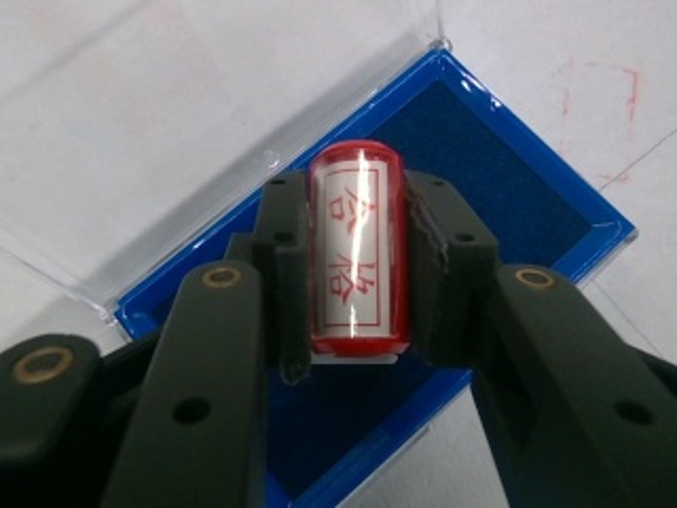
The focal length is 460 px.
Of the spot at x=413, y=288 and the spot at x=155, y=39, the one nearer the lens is the spot at x=413, y=288.
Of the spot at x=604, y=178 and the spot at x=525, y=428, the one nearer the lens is the spot at x=525, y=428.
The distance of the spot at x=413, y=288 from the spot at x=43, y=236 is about 12.9 centimetres.
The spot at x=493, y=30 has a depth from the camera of 16.9 centimetres.
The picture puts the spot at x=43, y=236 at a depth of 15.2 centimetres.
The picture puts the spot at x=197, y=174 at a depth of 15.7 centimetres.
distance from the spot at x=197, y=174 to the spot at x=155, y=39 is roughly 5.8 centimetres
